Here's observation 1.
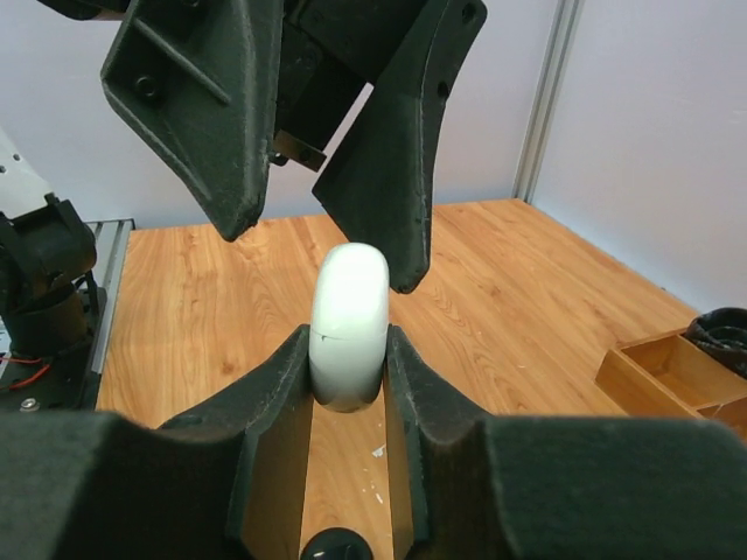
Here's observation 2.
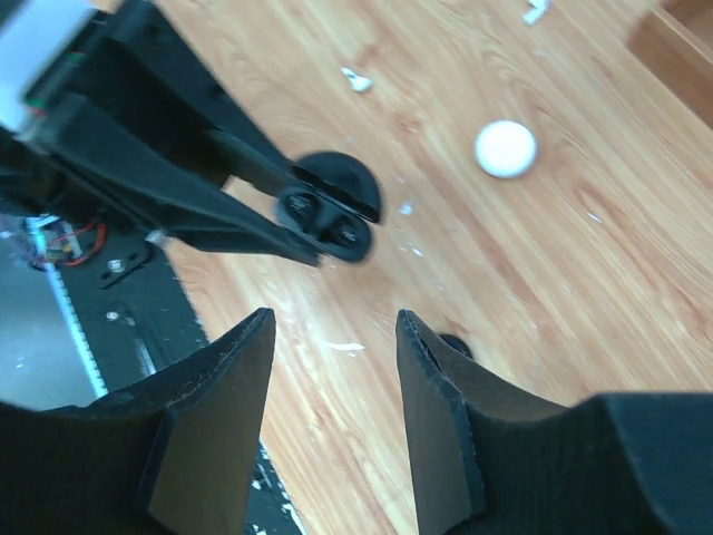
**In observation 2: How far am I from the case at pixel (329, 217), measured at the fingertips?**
about 5.3cm

